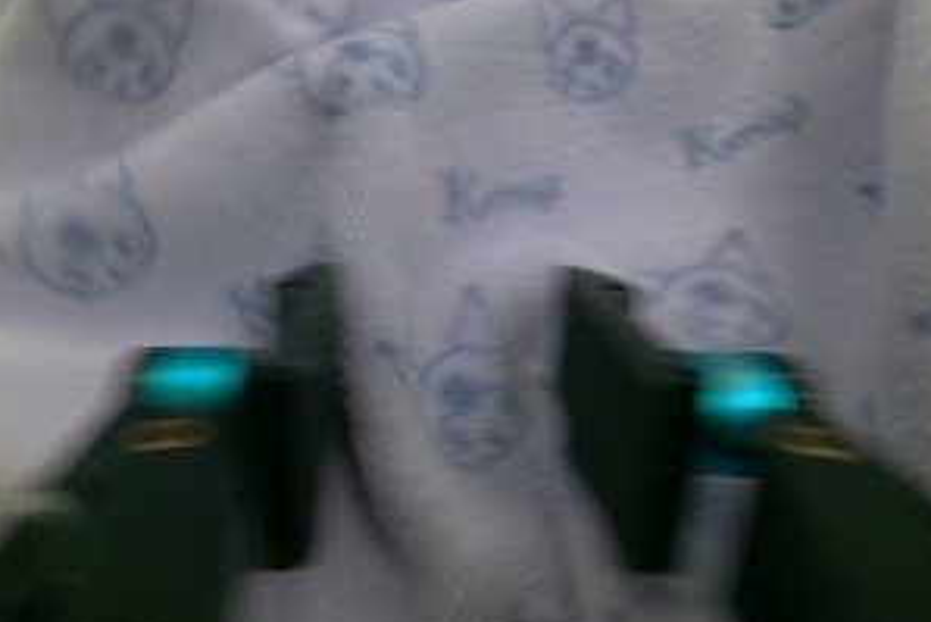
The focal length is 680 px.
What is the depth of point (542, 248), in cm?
10.4
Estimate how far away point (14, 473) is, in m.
0.083
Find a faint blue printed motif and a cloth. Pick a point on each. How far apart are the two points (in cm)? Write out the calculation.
Faint blue printed motif: pixel (120, 32), depth ≈ 11.3 cm
Cloth: pixel (704, 107), depth ≈ 12.0 cm
Offset across the image ≈ 10.2 cm
Depth offset = 12.0 − 11.3 = 0.7 cm
Total distance = √(offset across the image² + depth offset²) = √(10.2² + 0.7²) = 10.2 cm
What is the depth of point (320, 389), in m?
0.079
